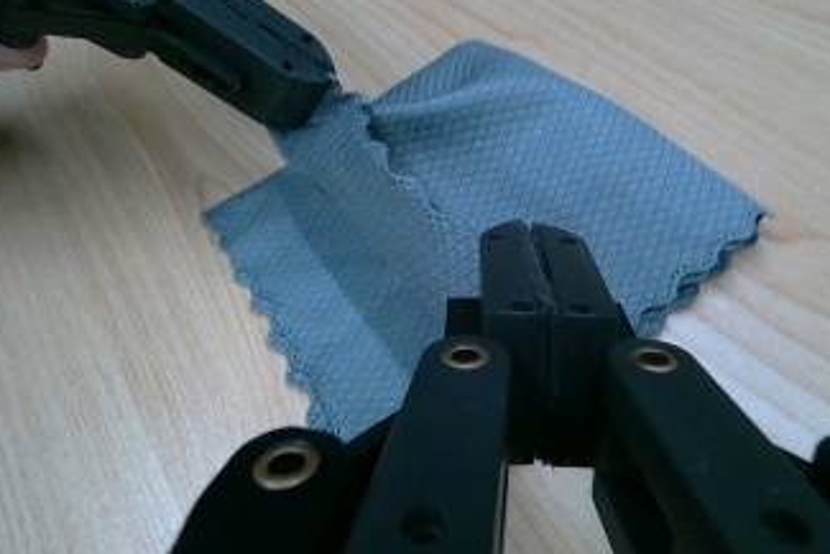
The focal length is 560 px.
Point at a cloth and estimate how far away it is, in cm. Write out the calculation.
Location: (489, 144)
Opposite edges: (255, 299), (674, 146)
Size in the image = √((674 − 255)² + (299 − 146)²) = 446 px
Real size ≈ 12.9 cm
Depth = focal length × real size ÷ size in the image = 560 × 12.9 ÷ 446 = 16.2 cm
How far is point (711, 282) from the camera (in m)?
0.148
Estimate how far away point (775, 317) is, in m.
0.144
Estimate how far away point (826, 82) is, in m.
0.193
